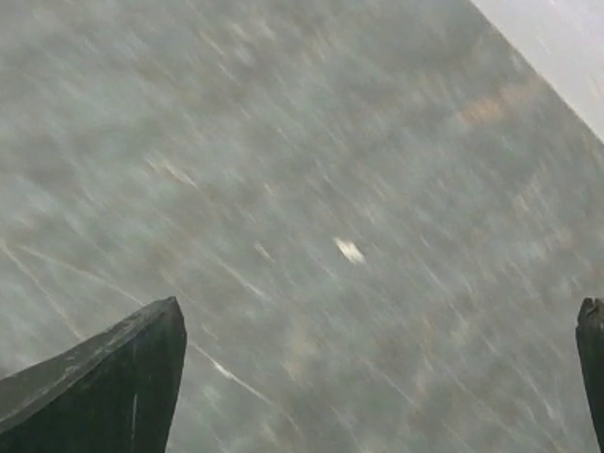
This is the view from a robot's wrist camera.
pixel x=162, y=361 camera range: 14 centimetres
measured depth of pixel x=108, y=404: 11 centimetres
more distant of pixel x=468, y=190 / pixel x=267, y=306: pixel x=468, y=190
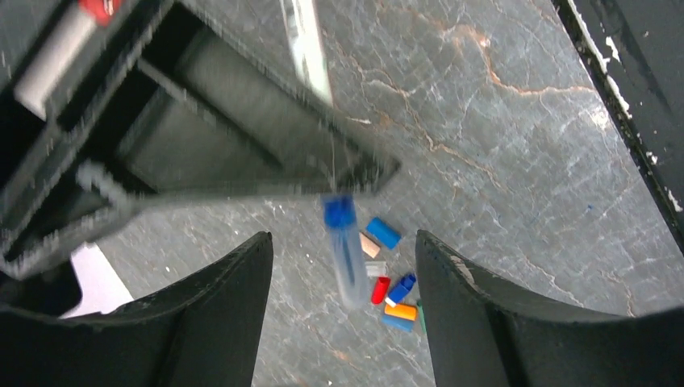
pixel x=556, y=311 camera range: 7 centimetres
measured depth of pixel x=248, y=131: 11 centimetres
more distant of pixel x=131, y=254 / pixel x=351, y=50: pixel x=131, y=254
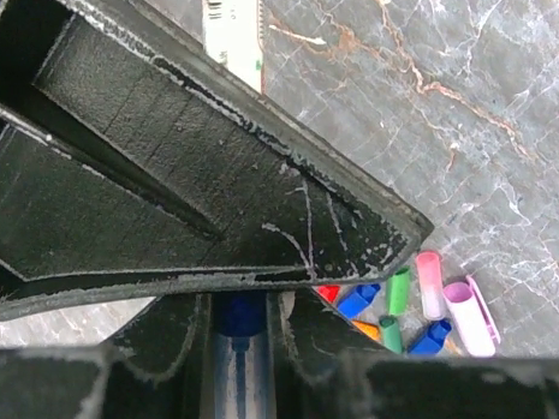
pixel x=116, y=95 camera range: 9 centimetres
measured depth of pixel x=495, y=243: 29 centimetres
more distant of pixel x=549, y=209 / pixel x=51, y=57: pixel x=549, y=209
